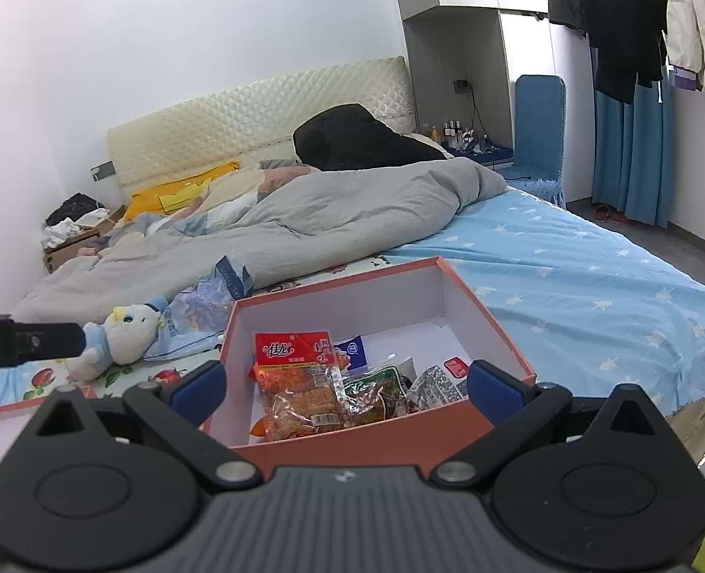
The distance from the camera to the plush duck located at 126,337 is 0.61 m.
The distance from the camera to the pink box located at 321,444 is 0.31 m.
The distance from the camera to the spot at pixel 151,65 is 1.66 m.
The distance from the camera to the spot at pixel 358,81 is 1.90 m.
